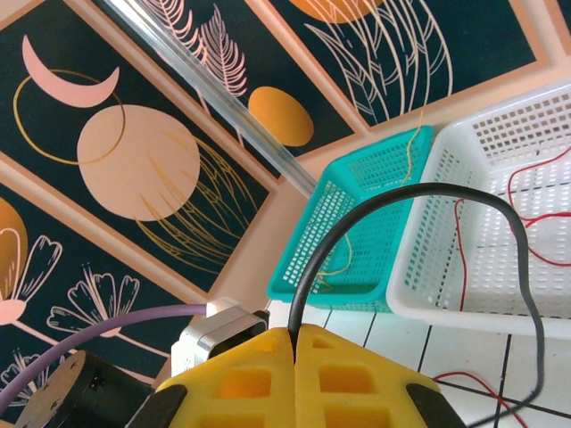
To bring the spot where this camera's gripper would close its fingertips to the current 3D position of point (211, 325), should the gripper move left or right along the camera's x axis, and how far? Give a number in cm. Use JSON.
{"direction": "left", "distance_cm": 4.0}

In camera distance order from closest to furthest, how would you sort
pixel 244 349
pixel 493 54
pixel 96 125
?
pixel 244 349 < pixel 493 54 < pixel 96 125

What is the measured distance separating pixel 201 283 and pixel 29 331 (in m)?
0.32

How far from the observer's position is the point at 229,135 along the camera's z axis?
34.75 inches

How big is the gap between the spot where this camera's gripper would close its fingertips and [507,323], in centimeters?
30.4

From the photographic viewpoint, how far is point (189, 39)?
77.3cm

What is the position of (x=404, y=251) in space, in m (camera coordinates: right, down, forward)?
(0.157, 0.045, 0.462)

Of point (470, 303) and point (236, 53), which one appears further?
point (236, 53)

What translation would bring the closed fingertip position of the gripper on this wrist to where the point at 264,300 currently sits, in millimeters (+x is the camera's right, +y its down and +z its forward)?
(-52, 168, 763)

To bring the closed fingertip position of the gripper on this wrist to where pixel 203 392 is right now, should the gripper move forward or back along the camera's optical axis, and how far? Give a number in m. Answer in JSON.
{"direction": "back", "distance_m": 0.031}

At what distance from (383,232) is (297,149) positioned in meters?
0.36

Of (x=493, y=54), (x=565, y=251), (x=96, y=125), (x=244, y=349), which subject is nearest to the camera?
(x=244, y=349)

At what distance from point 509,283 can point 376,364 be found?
18.09 inches

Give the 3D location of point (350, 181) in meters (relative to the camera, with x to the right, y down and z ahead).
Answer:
(0.145, -0.081, 0.786)

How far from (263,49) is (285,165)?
317mm

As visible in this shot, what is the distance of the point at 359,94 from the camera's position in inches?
27.23

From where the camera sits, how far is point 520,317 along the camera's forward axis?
1.021 feet

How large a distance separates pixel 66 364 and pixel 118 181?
0.55 m

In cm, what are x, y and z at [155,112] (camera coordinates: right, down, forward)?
(-28.7, -23.2, 77.6)

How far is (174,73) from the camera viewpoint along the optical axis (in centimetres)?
80.9

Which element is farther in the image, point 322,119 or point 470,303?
point 322,119

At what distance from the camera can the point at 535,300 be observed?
1.340ft

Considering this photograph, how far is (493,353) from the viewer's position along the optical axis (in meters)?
0.41

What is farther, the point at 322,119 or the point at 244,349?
the point at 322,119

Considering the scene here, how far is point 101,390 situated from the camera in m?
0.21

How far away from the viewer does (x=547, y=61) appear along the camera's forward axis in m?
0.50

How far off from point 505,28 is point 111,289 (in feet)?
2.59
